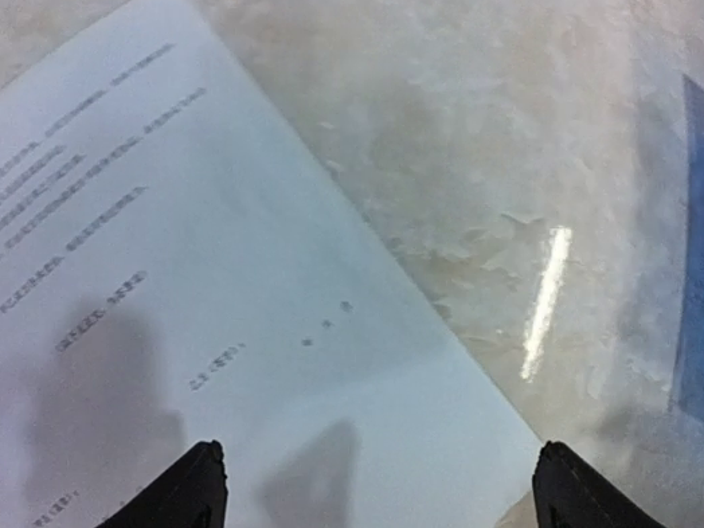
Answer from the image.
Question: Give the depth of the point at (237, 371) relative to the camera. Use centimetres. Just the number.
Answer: 16.9

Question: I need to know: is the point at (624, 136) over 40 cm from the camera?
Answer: No.

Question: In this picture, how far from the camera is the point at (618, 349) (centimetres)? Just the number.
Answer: 22.9

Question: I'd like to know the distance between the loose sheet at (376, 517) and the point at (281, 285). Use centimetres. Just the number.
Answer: 11.0

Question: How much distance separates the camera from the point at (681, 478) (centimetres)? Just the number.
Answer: 24.9

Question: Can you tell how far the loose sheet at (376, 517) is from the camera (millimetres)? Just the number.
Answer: 181

